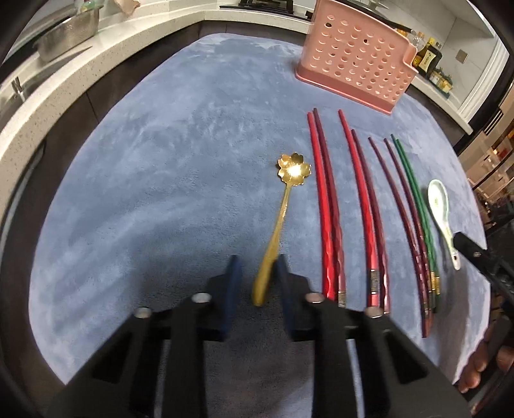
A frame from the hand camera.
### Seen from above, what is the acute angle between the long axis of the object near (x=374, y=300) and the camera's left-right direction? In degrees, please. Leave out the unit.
90

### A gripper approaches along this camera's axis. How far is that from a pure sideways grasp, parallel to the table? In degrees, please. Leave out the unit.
63

